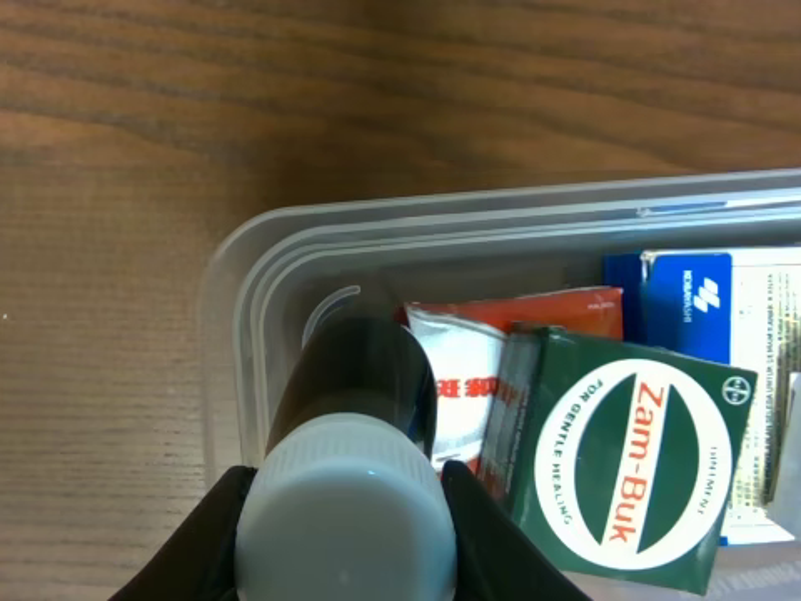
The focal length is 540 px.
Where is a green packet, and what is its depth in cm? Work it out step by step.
Position in the image: (618, 418)
Edge pixels: (488, 432), (729, 485)
Apparent size = sqrt((729 - 488)**2 + (485 - 432)**2) = 247 px
Physical size ~ 6.8 cm
Distance from the camera = focal length * physical size / apparent size = 540 * 6.8 / 247 = 14.9 cm
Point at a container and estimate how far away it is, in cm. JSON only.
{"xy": [506, 242], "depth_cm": 20.9}
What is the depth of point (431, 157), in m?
0.21
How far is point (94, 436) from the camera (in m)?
0.20
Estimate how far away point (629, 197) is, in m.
0.21
